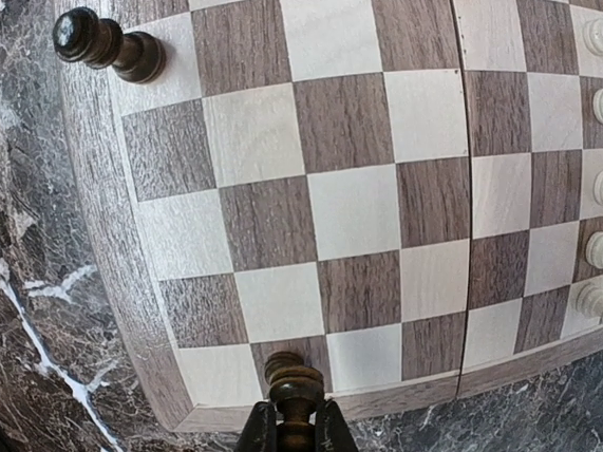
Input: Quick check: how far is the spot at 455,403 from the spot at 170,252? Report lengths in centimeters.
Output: about 17.7 centimeters
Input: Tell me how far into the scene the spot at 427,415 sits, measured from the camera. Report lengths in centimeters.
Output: about 18.3 centimeters
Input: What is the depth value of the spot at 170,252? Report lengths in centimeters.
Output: about 12.4 centimeters
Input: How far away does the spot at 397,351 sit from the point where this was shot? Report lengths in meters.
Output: about 0.138 meters
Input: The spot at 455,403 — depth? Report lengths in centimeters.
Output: about 18.2 centimeters
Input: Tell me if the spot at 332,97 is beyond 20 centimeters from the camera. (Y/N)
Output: N
